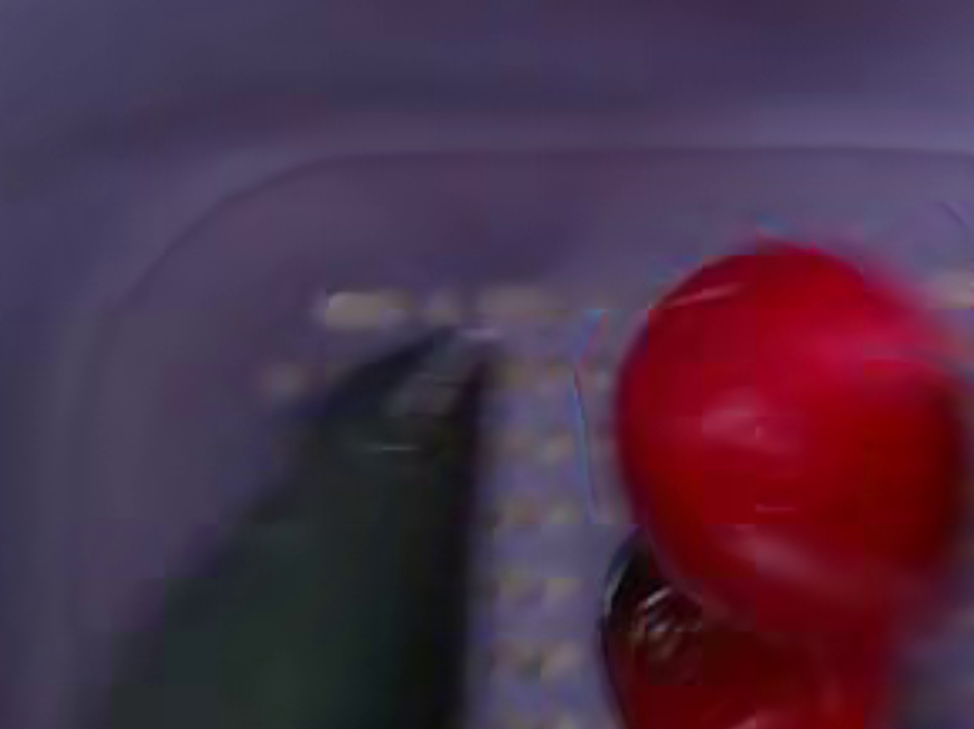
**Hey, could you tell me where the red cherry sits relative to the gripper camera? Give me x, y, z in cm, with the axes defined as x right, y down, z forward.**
(1.0, 1.2, 9.0)

